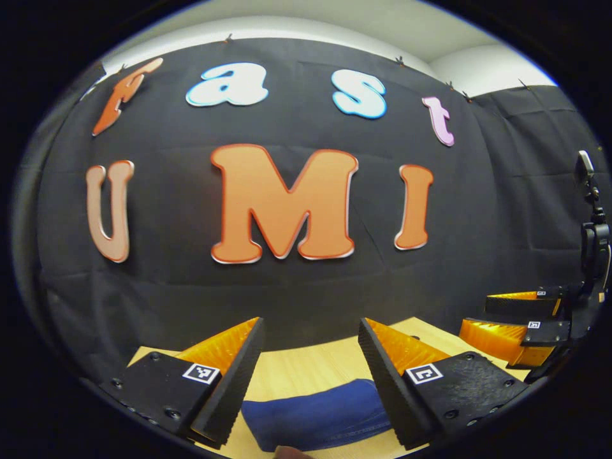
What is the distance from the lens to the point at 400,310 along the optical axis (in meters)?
0.770

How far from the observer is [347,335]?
2.331 feet

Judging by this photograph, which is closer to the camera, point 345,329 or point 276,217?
point 276,217

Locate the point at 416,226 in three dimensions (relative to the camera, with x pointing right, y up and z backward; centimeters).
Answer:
(39.9, 1.4, -66.2)

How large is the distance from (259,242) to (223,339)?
42.8 centimetres

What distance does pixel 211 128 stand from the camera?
0.420 meters

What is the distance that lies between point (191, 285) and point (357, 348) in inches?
25.43

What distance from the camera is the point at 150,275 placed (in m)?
0.444

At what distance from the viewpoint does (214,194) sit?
0.464m

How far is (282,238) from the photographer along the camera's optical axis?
0.531m

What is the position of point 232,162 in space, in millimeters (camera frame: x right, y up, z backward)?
(-181, 185, -453)

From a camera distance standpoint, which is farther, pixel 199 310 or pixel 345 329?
pixel 345 329

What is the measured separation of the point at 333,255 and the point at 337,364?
1.457 feet

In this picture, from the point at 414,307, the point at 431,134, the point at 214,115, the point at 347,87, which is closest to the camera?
the point at 214,115

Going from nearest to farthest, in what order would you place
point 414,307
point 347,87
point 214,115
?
point 214,115 → point 347,87 → point 414,307

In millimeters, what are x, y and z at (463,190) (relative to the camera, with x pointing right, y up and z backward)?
(712, 210, -709)

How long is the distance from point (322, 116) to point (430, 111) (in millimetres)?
520

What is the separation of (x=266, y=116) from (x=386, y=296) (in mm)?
802

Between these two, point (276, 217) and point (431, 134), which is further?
point (431, 134)

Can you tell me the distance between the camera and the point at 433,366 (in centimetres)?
5.6

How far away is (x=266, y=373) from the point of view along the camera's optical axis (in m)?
0.496

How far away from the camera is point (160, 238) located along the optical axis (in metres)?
0.438

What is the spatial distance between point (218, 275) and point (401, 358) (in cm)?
52.4
